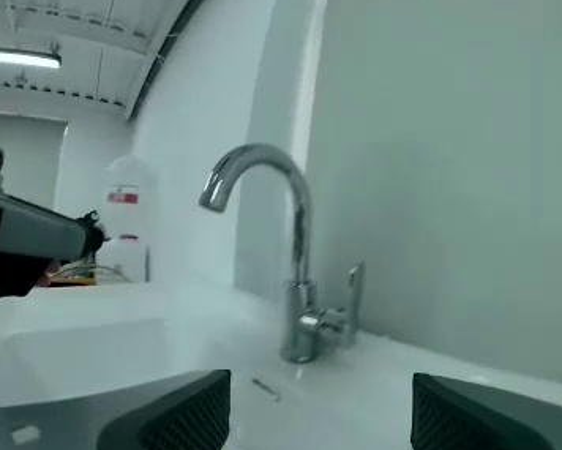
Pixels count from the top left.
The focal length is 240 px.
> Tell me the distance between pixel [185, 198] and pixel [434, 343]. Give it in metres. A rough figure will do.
0.83 metres
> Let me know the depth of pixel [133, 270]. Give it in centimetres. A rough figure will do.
125 centimetres
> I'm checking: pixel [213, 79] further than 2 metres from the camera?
no
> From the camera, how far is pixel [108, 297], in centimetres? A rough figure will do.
48 centimetres
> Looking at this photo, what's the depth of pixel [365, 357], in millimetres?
249 millimetres
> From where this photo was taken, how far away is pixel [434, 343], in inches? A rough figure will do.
12 inches
